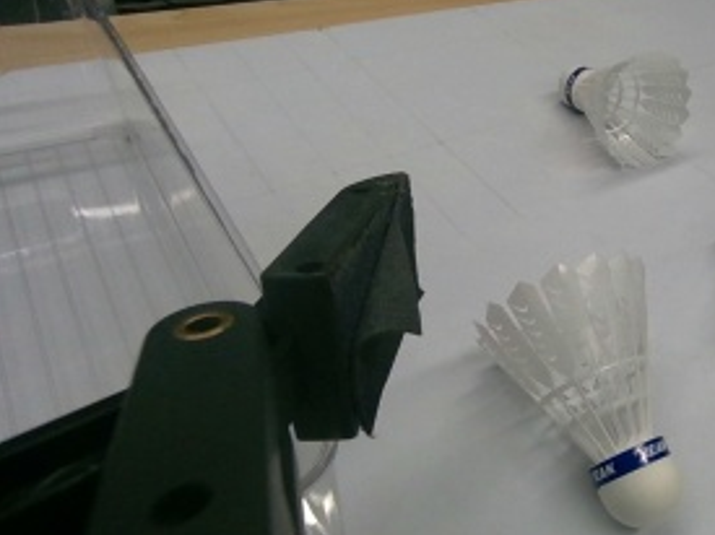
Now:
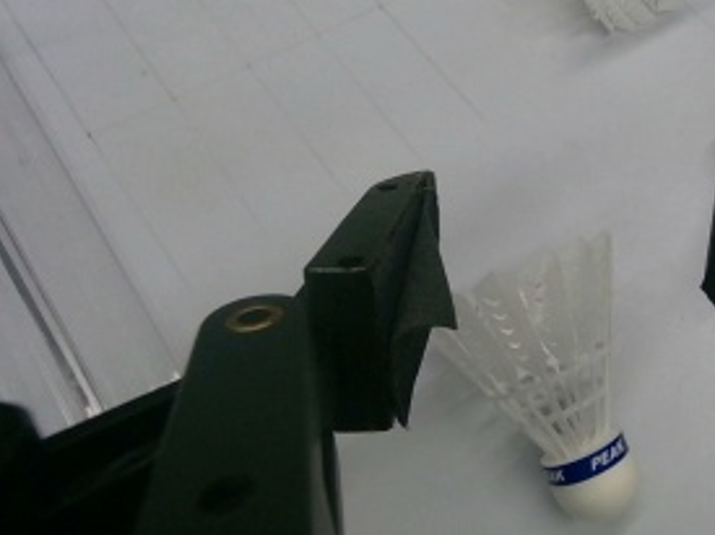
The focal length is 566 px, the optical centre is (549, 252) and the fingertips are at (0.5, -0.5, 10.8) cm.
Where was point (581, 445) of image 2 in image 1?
[623, 443]
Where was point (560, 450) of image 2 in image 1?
[603, 450]
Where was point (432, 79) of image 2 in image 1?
[480, 189]
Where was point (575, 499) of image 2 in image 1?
[622, 495]
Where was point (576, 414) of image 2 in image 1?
[618, 412]
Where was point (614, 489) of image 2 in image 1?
[658, 485]
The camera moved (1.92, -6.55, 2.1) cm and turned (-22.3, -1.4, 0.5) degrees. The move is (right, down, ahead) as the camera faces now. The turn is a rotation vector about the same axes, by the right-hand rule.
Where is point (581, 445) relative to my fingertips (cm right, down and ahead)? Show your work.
In image 1: (623, 443)
Lens distortion: small
Without the rotation = (623, 443) rotated by (22.3, 1.4, -0.5) degrees = (634, 215)
Parallax in y = 215 - 445 = -230 px
Pixels from centre = 215 - 252 = -37 px
Depth = (focal length * move down - pixels from centre * move ahead) / parallax = (566 * (-6.55) - (-37) * 2.1) / (-230) = (-3707.3 - (-77.7)) / (-230) = -3629.6 / (-230) = 15.8 cm
Right of the camera = (x - centre x) * depth / focal length = (581 - 549) * 15.8 / 566 = 0.9 cm
Down from the camera = (y - centre y) * depth / focal length = (445 - 252) * 15.8 / 566 = 5.4 cm
From the fingertips = (right, down, depth) - fingertips = (0.9, 5.4, 15.8) - (0.5, -0.5, 10.8) = (0.4, 5.9, 5.0) cm
Would the fingertips close on that exact spot? no
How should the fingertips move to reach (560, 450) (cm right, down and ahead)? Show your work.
In image 1: (603, 450)
Lens distortion: small
Without the rotation = (603, 450) rotated by (22.3, 1.4, -0.5) degrees = (615, 222)
Parallax in y = 222 - 450 = -228 px
Pixels from centre = 222 - 252 = -30 px
Depth = (focal length * move down - pixels from centre * move ahead) / parallax = (566 * (-6.55) - (-30) * 2.1) / (-228) = (-3707.3 - (-63)) / (-228) = -3644.3 / (-228) = 16.0 cm
Right of the camera = (x - centre x) * depth / focal length = (560 - 549) * 16.0 / 566 = 0.3 cm
Down from the camera = (y - centre y) * depth / focal length = (450 - 252) * 16.0 / 566 = 5.6 cm
From the fingertips = (right, down, depth) - fingertips = (0.3, 5.6, 16.0) - (0.5, -0.5, 10.8) = (-0.2, 6.1, 5.2) cm
Would the fingertips close on that exact spot? no
